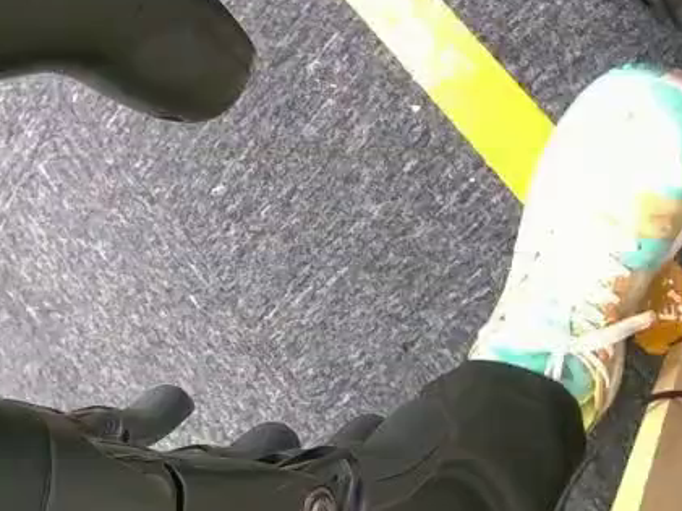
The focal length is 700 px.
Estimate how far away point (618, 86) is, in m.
0.467
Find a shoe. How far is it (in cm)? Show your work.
Pixel: (624, 182)
Opposite edges: (537, 371), (673, 72)
Apparent span = sqrt((673 - 537)**2 + (371 - 72)**2) = 328 px
Actual span ~ 21.0 cm
Depth = focal length * actual span / apparent span = 700 * 21.0 / 328 = 44.8 cm
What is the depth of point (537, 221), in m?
0.525
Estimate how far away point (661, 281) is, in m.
0.569
